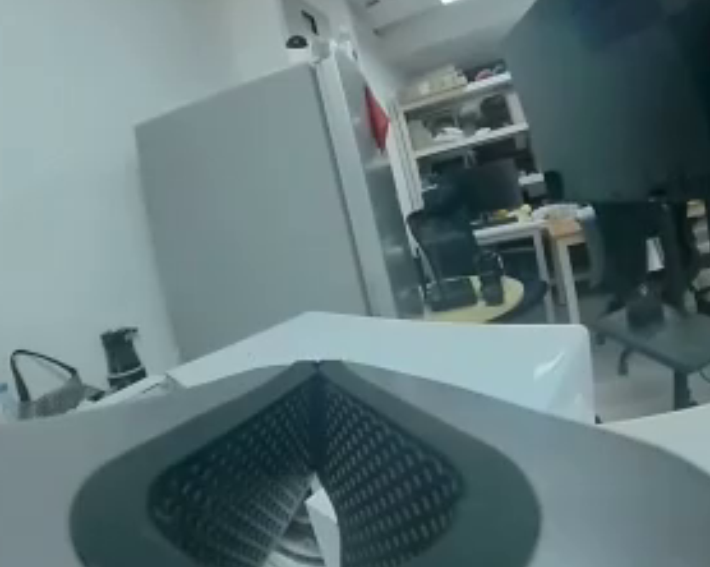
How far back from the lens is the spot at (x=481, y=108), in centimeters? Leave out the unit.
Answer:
315.7
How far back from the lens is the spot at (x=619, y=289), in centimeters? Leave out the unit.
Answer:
174.5
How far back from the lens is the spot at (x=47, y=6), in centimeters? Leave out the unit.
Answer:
64.9
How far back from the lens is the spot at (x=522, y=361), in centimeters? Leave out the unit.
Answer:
35.6
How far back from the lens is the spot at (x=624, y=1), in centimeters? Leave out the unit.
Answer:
64.7
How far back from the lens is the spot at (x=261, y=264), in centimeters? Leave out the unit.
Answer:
81.9
